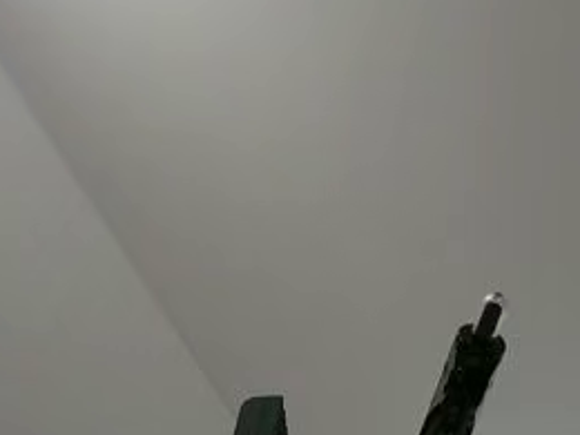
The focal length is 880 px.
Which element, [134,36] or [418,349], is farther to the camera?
[134,36]

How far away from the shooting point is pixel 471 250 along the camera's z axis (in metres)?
0.67

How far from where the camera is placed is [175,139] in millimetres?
880

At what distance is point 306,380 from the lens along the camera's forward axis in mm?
913

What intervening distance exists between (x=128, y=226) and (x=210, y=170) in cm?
19.9

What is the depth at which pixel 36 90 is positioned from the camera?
39.93 inches

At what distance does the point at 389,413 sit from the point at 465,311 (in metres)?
0.18

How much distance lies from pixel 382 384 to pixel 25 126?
444 mm

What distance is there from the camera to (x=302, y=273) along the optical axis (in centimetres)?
83.6

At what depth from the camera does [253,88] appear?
764 mm

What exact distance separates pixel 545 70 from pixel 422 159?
0.14m

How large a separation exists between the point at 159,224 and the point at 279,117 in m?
0.27

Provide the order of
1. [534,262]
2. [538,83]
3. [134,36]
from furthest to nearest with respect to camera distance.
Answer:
1. [134,36]
2. [534,262]
3. [538,83]

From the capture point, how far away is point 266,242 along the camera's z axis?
85.1 centimetres

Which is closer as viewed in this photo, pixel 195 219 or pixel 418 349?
pixel 418 349

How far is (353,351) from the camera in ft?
2.74

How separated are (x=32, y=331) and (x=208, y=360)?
0.698 ft

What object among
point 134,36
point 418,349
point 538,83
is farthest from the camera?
point 134,36

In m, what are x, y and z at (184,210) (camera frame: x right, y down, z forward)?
(-0.104, -0.008, 0.926)

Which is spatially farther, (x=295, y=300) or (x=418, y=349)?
(x=295, y=300)

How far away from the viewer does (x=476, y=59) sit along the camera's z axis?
0.59 m

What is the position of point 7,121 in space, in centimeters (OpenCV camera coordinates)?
(-27.7, -9.8, 93.2)

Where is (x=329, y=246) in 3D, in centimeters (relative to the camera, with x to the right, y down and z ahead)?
(3.7, 2.5, 79.1)
